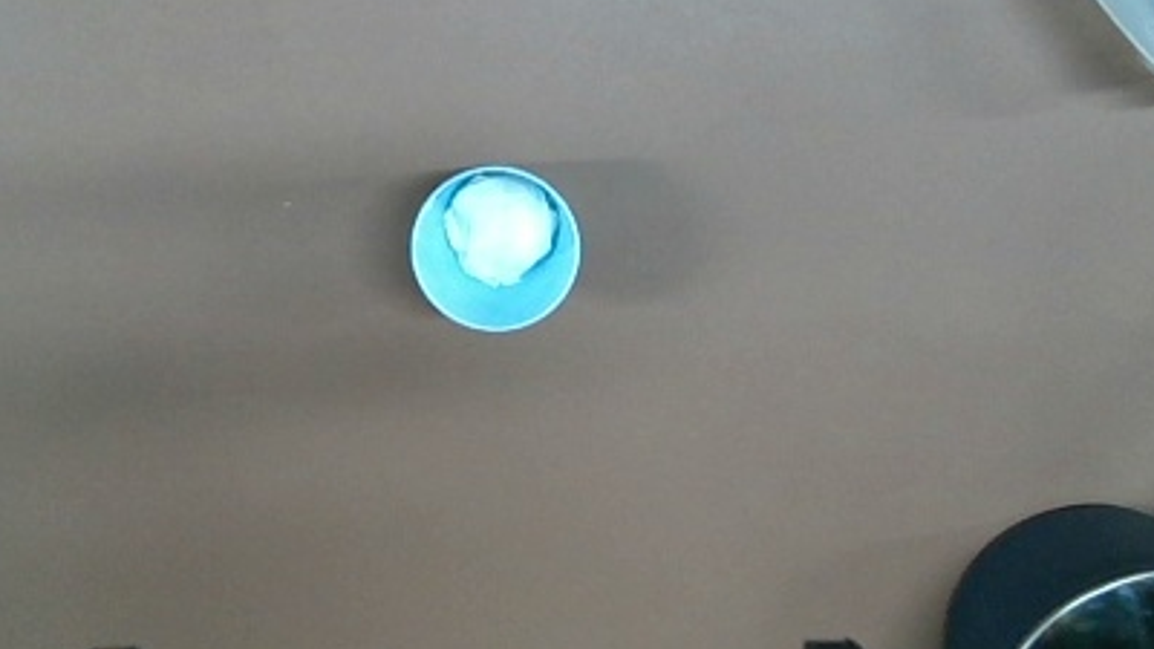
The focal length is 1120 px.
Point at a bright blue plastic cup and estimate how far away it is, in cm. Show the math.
Pixel: (460, 292)
Edges: (413, 248), (578, 248)
Apparent size = 578 - 413 = 165 px
Physical size ≈ 8.4 cm
Distance = focal length · physical size / apparent size = 1120 · 8.4 / 165 = 57.0 cm
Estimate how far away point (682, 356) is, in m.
0.602
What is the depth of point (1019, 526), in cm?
61.8
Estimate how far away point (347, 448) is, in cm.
61.5
